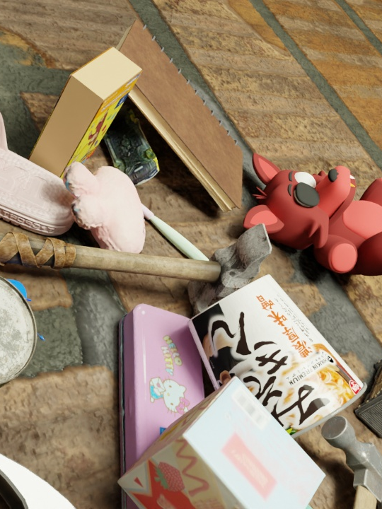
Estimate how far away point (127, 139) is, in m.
0.741
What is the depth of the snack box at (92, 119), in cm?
67.9
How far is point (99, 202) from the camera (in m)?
0.625
